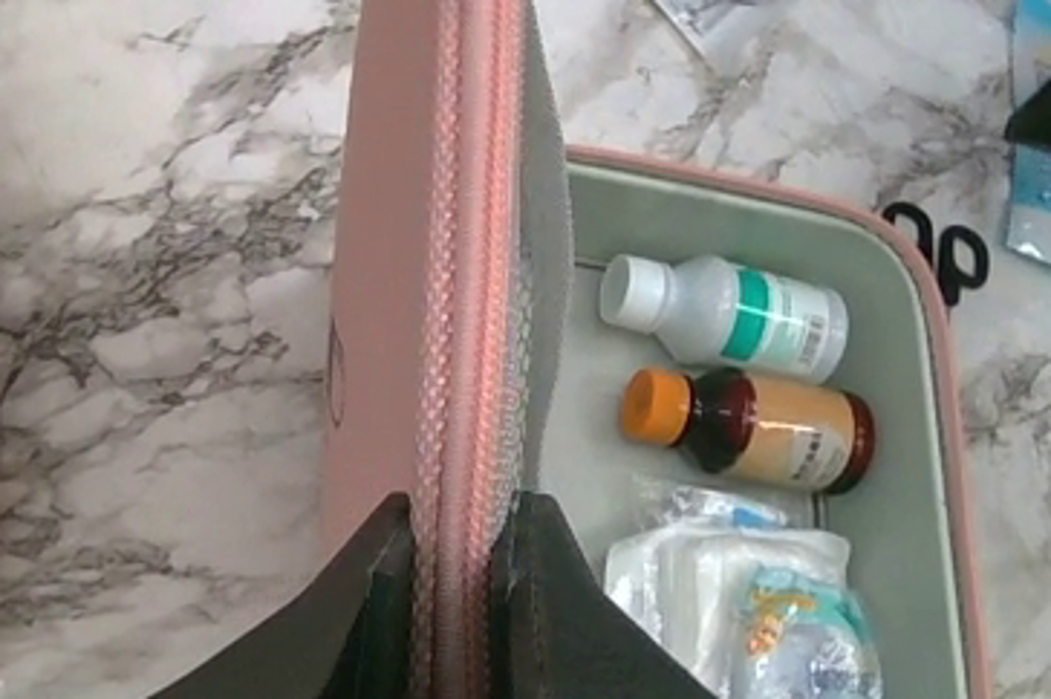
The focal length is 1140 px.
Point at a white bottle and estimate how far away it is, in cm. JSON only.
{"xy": [711, 307], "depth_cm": 45.6}
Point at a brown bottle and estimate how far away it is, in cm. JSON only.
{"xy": [786, 434], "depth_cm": 45.0}
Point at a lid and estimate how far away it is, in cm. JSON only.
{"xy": [659, 400], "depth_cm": 44.4}
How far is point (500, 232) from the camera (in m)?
0.127
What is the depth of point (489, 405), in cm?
12.2
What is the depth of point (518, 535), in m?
0.124
